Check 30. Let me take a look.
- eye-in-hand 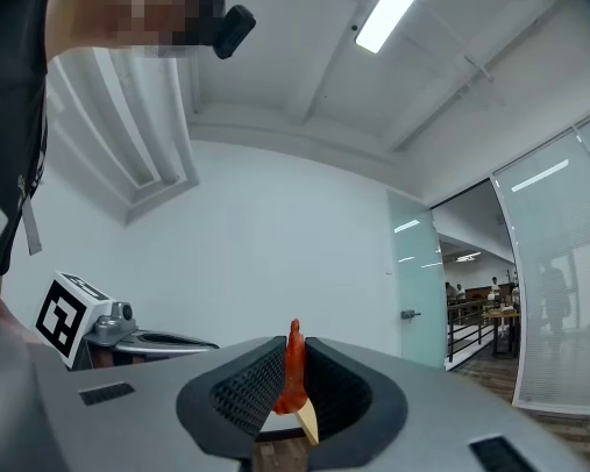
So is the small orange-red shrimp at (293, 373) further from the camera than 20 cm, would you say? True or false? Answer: False.
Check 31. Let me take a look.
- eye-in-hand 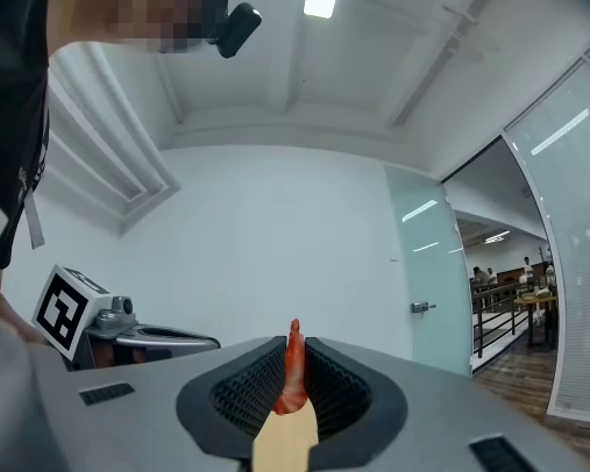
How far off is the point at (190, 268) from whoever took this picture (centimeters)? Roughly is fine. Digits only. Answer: 114
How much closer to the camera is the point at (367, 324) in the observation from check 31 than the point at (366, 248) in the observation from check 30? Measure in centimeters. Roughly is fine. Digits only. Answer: 45
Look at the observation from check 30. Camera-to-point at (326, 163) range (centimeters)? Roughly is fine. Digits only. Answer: 207
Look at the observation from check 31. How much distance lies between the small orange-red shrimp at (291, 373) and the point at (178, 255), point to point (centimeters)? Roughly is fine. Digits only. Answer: 137
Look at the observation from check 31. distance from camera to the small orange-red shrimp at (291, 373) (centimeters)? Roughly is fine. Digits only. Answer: 8
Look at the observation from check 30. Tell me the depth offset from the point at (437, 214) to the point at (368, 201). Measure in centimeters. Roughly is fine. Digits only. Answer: -55
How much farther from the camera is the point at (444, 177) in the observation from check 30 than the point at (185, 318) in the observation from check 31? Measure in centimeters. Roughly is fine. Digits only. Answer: 82
